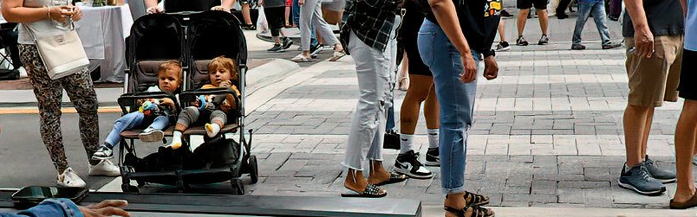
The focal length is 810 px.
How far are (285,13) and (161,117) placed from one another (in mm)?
9497

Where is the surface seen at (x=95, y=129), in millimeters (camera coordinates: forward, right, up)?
(5825, -1850, -153)

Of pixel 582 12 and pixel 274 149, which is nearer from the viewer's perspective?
pixel 274 149

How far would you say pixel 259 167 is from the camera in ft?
19.6

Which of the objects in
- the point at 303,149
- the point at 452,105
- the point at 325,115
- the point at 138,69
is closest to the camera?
the point at 452,105

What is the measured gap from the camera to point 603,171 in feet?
18.2

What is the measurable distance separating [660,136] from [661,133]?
0.10m

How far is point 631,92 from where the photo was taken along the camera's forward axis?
196 inches

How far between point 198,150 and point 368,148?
1048 millimetres

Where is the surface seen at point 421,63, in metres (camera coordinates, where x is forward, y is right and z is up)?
(5.47, 0.49, 0.30)

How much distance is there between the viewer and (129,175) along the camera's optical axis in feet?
16.1

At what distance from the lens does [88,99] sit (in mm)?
5662

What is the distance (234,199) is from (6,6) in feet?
12.4

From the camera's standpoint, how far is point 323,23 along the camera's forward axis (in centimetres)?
1212

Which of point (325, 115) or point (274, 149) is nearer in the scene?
point (274, 149)

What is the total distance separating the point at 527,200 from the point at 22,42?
11.3 feet

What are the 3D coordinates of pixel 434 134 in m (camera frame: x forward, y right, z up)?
(5.98, 0.62, -0.19)

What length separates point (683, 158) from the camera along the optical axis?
4605 mm

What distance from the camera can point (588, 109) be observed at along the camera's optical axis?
7562mm

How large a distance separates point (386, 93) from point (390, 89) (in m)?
0.12

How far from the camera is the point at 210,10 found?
17.1 feet

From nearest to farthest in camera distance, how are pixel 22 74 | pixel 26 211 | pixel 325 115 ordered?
pixel 26 211
pixel 325 115
pixel 22 74

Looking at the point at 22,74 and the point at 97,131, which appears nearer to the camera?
the point at 97,131
